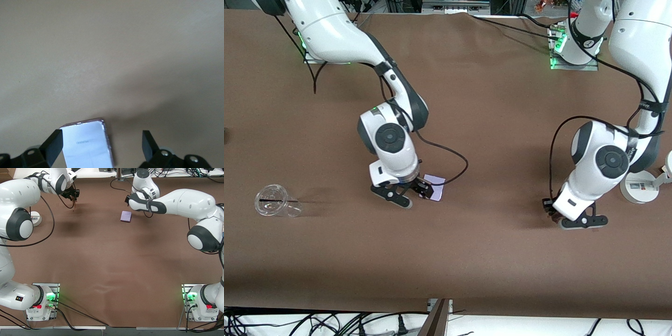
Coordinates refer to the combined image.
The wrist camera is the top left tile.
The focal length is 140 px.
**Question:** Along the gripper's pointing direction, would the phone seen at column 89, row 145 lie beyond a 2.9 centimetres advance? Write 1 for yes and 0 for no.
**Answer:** 1

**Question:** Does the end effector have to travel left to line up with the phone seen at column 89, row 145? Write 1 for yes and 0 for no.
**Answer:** 1

